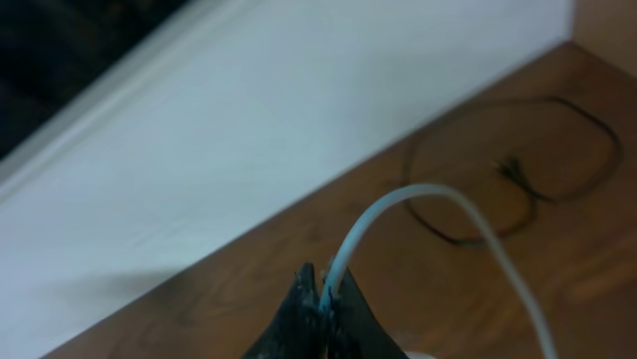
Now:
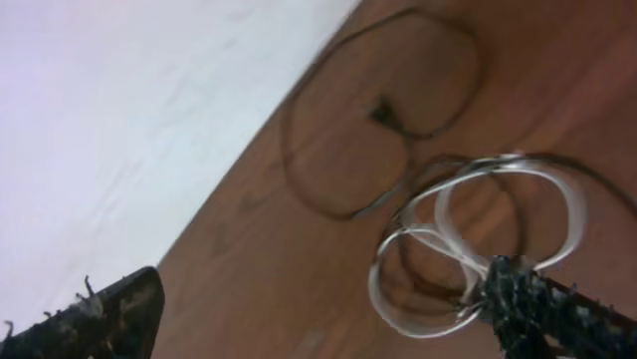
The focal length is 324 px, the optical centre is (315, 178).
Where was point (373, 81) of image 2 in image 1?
[504, 143]
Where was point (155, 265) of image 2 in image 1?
[239, 234]
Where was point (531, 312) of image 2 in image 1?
on the gripper
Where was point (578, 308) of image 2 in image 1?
on the gripper
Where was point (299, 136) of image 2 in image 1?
[421, 166]
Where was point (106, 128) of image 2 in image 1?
[288, 107]
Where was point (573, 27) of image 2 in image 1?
out of view
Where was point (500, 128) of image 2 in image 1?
[620, 211]
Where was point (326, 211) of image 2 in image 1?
[437, 234]
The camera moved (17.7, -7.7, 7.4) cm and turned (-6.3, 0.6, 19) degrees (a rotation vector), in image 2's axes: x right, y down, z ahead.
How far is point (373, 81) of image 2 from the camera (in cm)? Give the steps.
Match in image 1: (504, 143)
Lens distortion: small
With the camera's turn undone = (504, 143) rotated by (6.3, -0.6, -19) degrees = (477, 46)
Shift in x = 477 - 373 = 104 px
Pixels from centre = 477 - 315 = 162 px
Depth = (focal length * move right - pixels from centre * move ahead) / shift = (324 * 17.7 - 162 * 7.4) / 104 = (5734.8 - 1198.8) / 104 = 4536 / 104 = 43.6 cm
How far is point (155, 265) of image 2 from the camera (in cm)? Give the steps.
Match in image 1: (239, 234)
Lens distortion: small
With the camera's turn undone = (239, 234) rotated by (6.3, -0.6, -19) degrees = (253, 220)
Shift in x = 253 - 155 = 98 px
Pixels from centre = 253 - 315 = -62 px
Depth = (focal length * move right - pixels from centre * move ahead) / shift = (324 * 17.7 - (-62) * 7.4) / 98 = (5734.8 - (-458.8)) / 98 = 6193.6 / 98 = 63.2 cm
